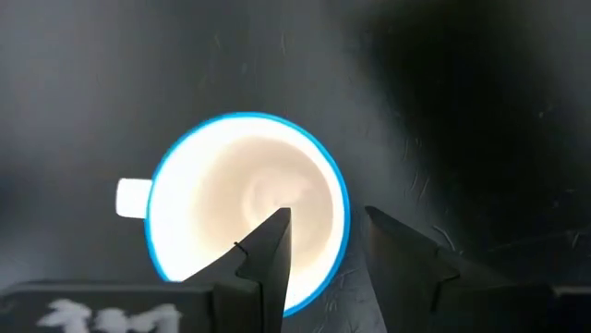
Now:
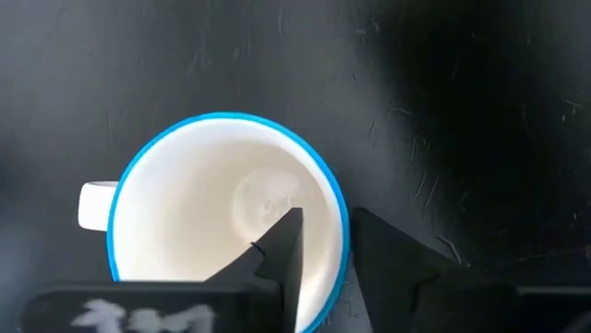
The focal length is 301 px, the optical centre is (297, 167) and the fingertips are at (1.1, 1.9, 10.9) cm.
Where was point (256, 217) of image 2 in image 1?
[266, 212]
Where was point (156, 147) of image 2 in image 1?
[184, 144]
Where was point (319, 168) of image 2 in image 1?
[328, 165]
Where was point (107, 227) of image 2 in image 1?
[145, 220]
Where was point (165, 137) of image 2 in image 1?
[191, 136]
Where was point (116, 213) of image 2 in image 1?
[152, 207]
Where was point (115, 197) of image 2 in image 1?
[151, 191]
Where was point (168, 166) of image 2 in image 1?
[193, 162]
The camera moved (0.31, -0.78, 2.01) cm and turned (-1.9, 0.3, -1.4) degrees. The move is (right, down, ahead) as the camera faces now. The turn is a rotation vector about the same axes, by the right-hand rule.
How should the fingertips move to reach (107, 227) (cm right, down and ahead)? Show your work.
Same point in image 1: (145, 220)
Lens distortion: small
Corrected for the turn = (145, 220) rotated by (1.9, -0.3, 1.4) degrees = (143, 206)
Shift in x = 143 − 107 = 36 px
Pixels from centre = 143 − 297 = -154 px
Depth = (focal length × move right − pixels from centre × move ahead) ÷ shift = (301 × 0.31 − (-154) × 2.01) ÷ 36 = (93.31 − (-309.54)) ÷ 36 = 402.85 ÷ 36 = 11.2 cm
Right of the camera = (x − centre x) × depth ÷ focal length = (107 − 297) × 11.2 ÷ 301 = -7.1 cm
Down from the camera = (y − centre y) × depth ÷ focal length = (227 − 167) × 11.2 ÷ 301 = 2.2 cm
From the fingertips = (right, down, depth) − fingertips = (-7.1, 2.2, 11.2) − (1.1, 1.9, 10.9) = (-8.2, 0.3, 0.3) cm
Between the fingers? no
